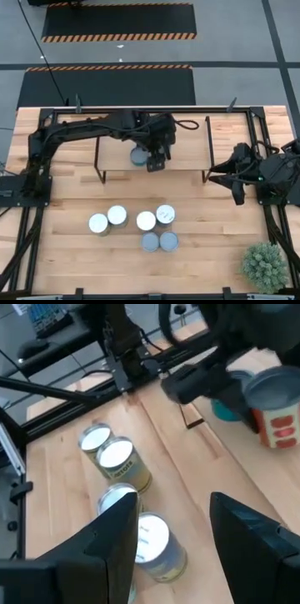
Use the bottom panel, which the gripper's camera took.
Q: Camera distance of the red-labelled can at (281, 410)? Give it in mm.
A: 249 millimetres
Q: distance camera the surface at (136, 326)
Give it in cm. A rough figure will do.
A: 63 centimetres
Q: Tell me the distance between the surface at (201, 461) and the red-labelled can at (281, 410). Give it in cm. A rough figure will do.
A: 27 centimetres
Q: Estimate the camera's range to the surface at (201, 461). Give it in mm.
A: 510 millimetres
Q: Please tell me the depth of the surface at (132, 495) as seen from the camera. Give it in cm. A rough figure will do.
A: 10 centimetres
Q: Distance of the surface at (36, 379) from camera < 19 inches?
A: Nope
